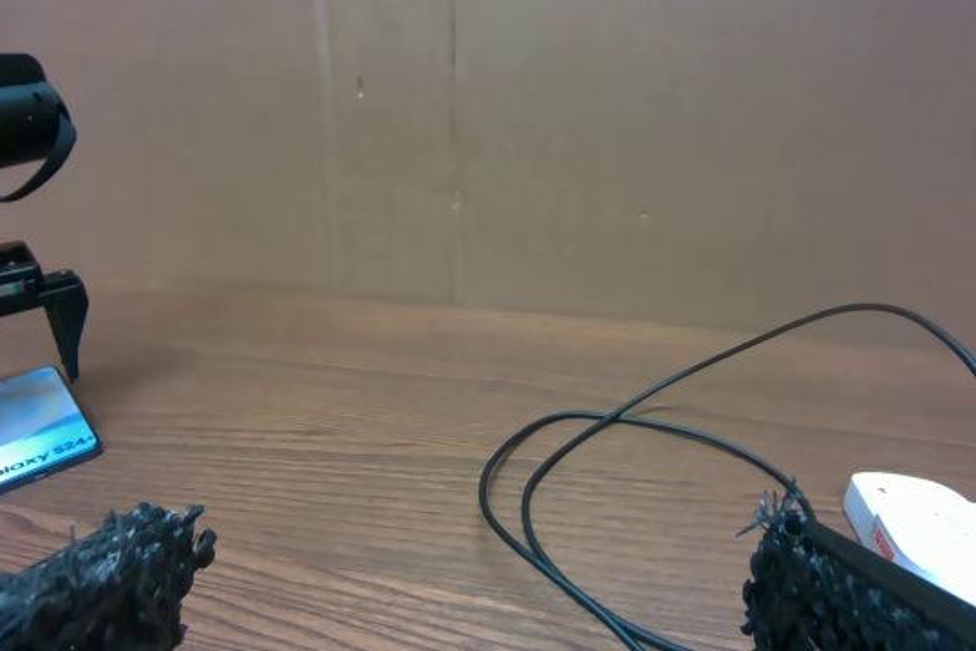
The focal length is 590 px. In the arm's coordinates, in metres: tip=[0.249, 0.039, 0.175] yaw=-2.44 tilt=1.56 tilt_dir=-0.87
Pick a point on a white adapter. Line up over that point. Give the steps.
White adapter: pixel (915, 521)
Going straight down, the gripper lands: below the picture
Gap right in the picture ≈ 0.216 m
Gap up in the picture ≈ 0.149 m
Picture right, in the arm's axes = (cos(yaw), sin(yaw)) = (cos(-2.44), sin(-2.44)) = (-0.764, -0.645)
Picture up, in the arm's axes = (-sin(yaw), cos(yaw)) = (0.645, -0.764)
Move = gap right · picture right + gap up · picture up = 0.216 · (-0.764, -0.645) + 0.149 · (0.645, -0.764) = (-0.069, -0.253) m
New position = tip + move = (0.249, 0.039) + (-0.069, -0.253) = (0.180, -0.214) m
Distance to move = √((-0.069)² + (-0.253)²) = 0.262 m
Already lined up (within 0.02 m)? 0.262 ≥ 0.02, so no
